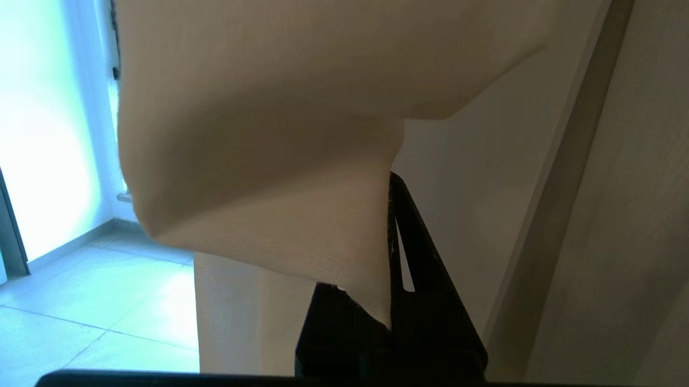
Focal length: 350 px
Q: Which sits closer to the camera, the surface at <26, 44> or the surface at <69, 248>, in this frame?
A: The surface at <26, 44>.
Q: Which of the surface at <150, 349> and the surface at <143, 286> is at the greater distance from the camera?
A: The surface at <143, 286>.
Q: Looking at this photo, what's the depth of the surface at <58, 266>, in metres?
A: Around 2.06m.
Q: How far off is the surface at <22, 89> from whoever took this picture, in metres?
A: Around 1.80m.
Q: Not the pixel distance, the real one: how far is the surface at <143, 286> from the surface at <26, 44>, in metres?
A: Around 1.42m.
